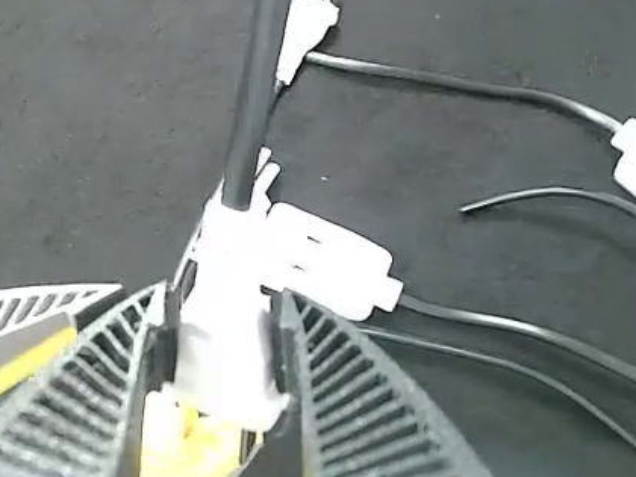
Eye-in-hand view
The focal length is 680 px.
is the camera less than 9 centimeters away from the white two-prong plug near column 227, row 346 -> No.
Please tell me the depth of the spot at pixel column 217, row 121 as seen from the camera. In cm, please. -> 29.2 centimeters.
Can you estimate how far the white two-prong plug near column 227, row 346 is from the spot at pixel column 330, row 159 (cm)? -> 16.9 centimeters.
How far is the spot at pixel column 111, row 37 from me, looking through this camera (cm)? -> 31.0 centimeters.
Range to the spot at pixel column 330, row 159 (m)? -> 0.281 meters.
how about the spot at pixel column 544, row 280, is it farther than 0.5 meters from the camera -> No.
